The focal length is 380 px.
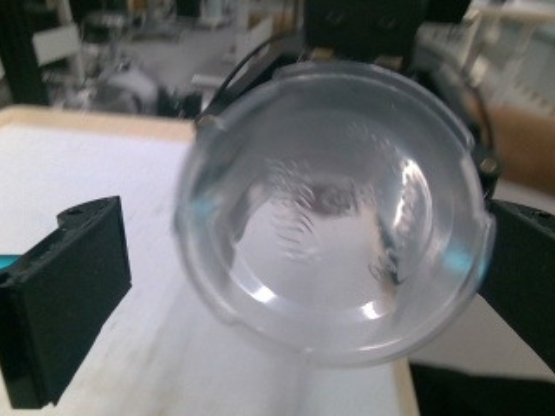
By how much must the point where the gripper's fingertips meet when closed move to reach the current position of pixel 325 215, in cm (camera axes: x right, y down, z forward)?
(0.8, -0.5, 0.1)

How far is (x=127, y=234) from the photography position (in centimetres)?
35.2

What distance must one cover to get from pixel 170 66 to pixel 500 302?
320.3cm

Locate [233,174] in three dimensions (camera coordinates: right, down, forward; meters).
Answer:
(-0.015, -0.011, 0.124)

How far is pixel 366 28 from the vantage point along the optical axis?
15.0cm

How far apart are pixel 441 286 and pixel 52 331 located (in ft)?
0.286

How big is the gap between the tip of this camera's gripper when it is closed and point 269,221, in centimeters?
2.1

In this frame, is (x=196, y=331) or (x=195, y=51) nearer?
(x=196, y=331)

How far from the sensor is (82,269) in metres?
0.086

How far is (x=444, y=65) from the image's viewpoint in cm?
16.6

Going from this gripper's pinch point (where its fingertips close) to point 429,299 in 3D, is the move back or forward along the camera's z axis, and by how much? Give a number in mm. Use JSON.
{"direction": "back", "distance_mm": 23}

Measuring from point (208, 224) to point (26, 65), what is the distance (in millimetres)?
1335

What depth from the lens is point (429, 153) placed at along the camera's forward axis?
0.336ft

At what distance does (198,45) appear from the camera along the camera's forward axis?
12.019 ft

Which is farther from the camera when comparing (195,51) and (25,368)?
(195,51)

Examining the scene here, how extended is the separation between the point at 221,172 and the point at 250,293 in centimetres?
4.2

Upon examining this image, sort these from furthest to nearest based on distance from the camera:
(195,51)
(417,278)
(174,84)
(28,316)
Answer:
(195,51), (174,84), (417,278), (28,316)

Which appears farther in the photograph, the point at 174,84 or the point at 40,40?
the point at 174,84

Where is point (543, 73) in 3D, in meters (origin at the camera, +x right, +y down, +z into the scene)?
(2.507, -1.267, 3.600)

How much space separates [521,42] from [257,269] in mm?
3633

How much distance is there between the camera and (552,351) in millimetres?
82

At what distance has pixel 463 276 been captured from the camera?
0.090m

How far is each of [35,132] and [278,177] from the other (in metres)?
0.521

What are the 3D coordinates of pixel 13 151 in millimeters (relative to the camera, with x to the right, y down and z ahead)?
(-334, -71, 462)

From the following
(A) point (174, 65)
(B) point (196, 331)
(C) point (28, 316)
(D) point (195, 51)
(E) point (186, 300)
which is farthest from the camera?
(D) point (195, 51)

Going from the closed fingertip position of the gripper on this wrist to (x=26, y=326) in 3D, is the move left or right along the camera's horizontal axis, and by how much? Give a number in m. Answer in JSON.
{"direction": "left", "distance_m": 0.053}

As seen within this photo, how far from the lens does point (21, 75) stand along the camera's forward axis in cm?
113.7
